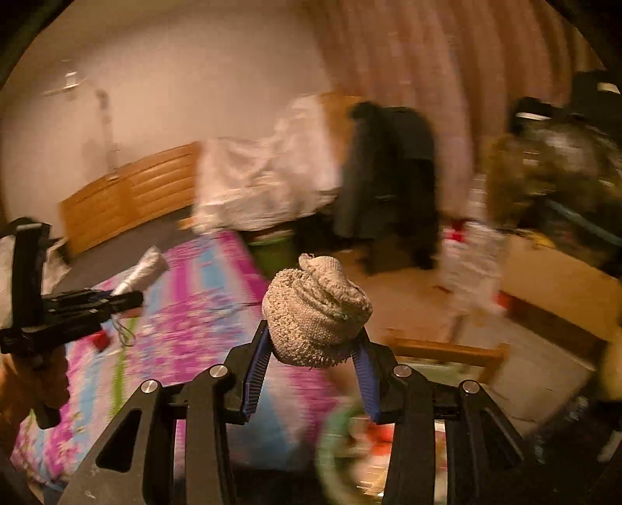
What's the depth to point x=128, y=350? Tell me briefly.
Estimated at 0.5 m.
What's the depth to point x=465, y=194? Tell me briefly.
Estimated at 0.9 m.
What's the depth to point x=340, y=244? Tell me briefly.
Estimated at 1.8 m.
What's the depth to point x=265, y=107? Tell me briefly.
Estimated at 1.8 m.
What's the depth to point x=369, y=166? Tell me briefly.
Estimated at 1.1 m.
What's the depth to point x=285, y=216? Tell me briefly.
Estimated at 1.4 m.
How far is point x=340, y=244 from point x=285, y=216? Tell me briefly.
About 0.6 m.
how far is point x=140, y=189 from point x=265, y=107 in real life
Tell me briefly.
Close to 1.3 m.
